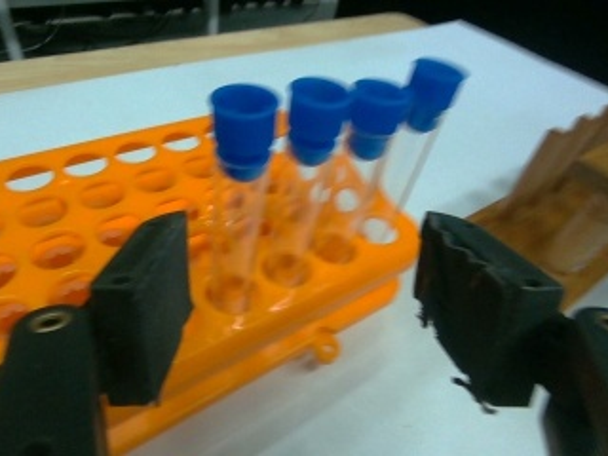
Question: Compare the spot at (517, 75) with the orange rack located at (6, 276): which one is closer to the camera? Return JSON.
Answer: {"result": "orange rack located at (6, 276)"}

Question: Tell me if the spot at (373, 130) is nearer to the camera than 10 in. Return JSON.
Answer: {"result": true}

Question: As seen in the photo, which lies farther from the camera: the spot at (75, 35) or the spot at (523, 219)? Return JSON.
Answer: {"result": "spot at (75, 35)"}

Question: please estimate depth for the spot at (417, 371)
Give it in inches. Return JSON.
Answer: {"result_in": 7.3}

